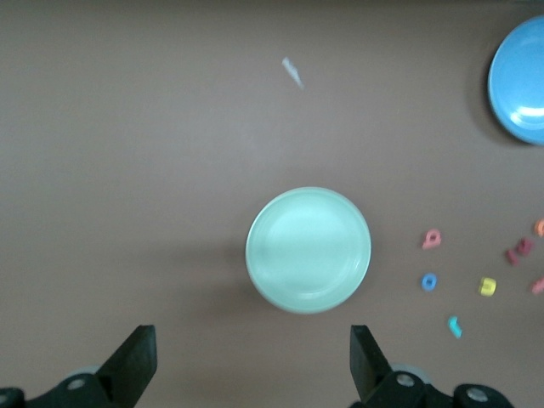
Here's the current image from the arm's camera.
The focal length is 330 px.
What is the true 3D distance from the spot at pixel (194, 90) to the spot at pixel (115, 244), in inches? 10.8 inches
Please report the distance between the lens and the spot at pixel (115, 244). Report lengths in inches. 20.6 inches
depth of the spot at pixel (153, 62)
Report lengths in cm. 50.4 centimeters
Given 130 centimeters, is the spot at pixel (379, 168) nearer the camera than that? yep
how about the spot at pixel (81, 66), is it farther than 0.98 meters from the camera nope
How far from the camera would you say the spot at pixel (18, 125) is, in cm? 50.0 centimeters
